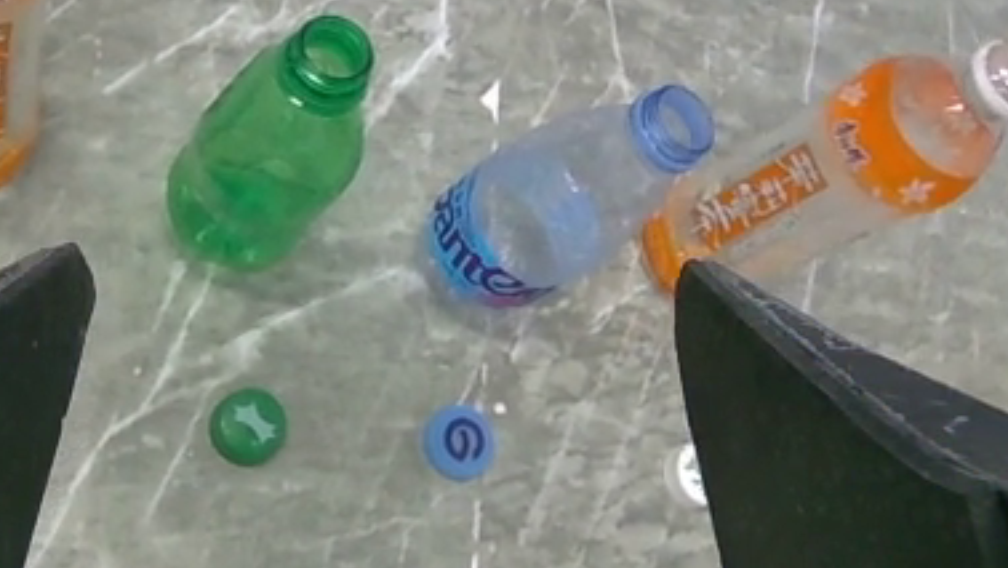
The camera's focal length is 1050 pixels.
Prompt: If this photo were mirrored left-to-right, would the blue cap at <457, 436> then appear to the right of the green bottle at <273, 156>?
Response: no

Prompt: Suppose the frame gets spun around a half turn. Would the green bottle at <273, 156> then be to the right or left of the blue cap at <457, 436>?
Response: right

